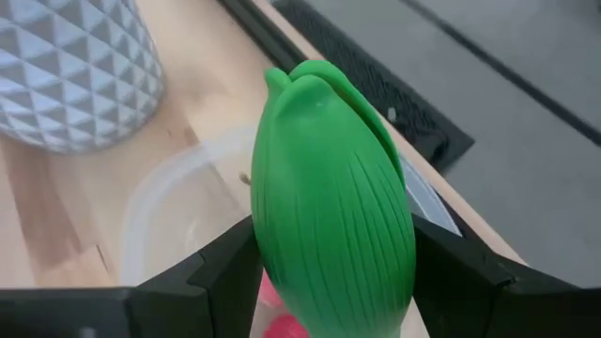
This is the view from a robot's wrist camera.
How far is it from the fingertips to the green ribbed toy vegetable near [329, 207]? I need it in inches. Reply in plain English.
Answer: From the end effector fingertips to the green ribbed toy vegetable near [329, 207] it is 1.6 inches.
